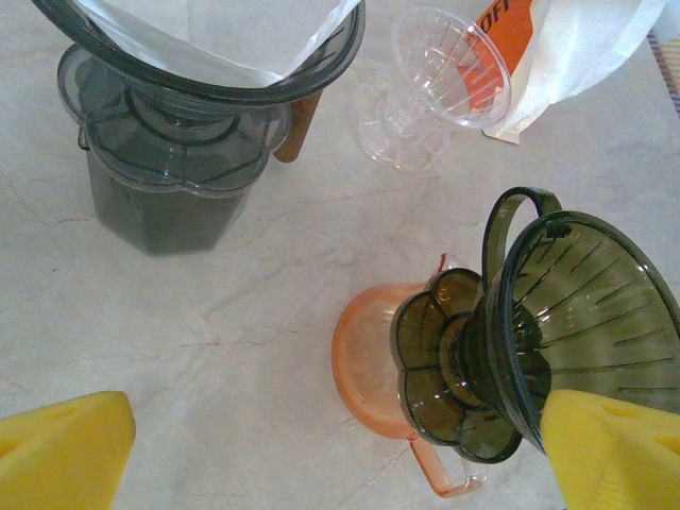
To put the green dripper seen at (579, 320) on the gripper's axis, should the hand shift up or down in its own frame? down
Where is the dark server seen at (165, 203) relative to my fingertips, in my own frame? left: 78 millimeters; up: 10 millimeters; forward: 115 millimeters
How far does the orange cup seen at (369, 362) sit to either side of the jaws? right: 24 millimeters
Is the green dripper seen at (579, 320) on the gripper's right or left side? right
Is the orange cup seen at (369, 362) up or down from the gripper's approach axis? down
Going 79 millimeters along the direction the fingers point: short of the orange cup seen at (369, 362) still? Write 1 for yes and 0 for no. 1
